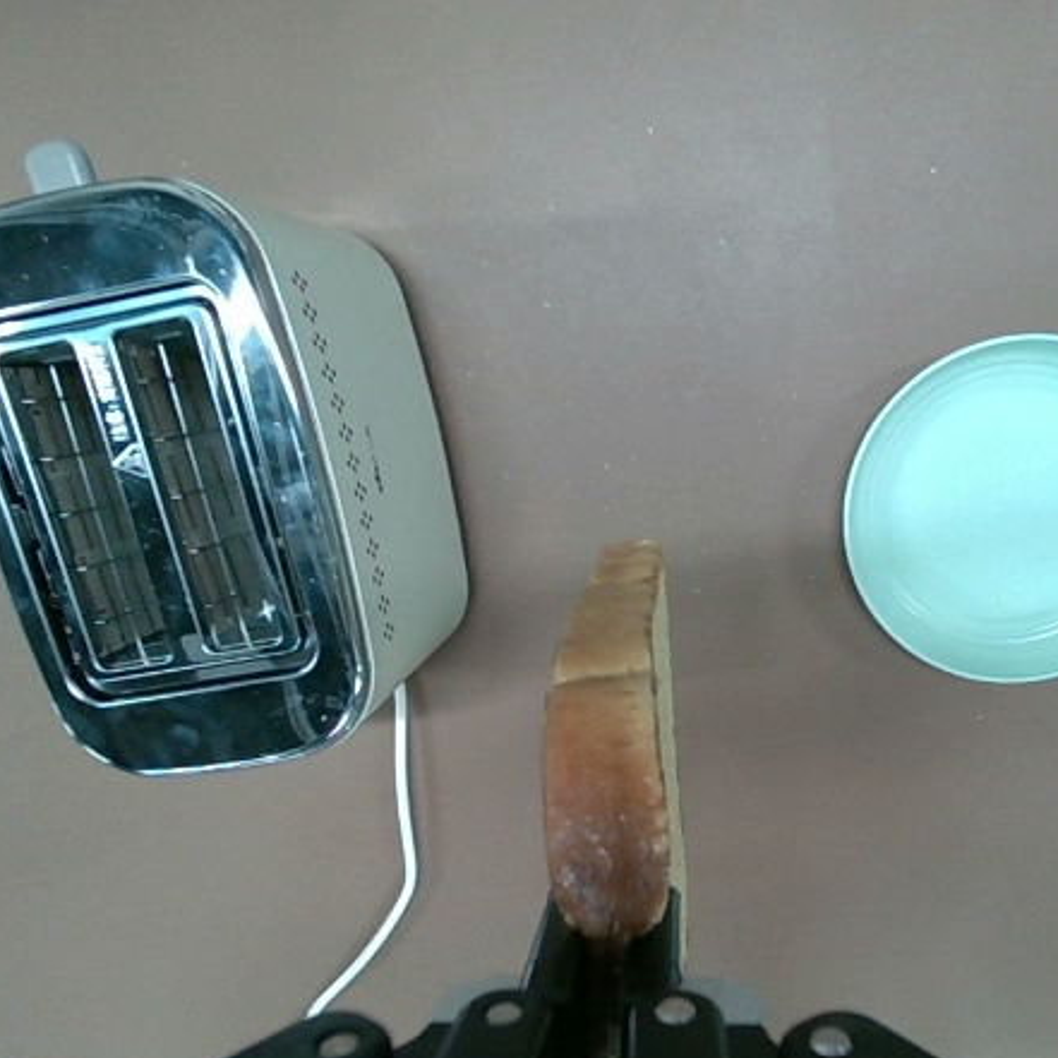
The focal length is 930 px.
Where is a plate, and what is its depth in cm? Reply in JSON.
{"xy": [1023, 502], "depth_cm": 53.8}
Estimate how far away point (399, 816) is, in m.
0.613
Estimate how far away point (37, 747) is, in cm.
62.4
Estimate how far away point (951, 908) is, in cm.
61.0
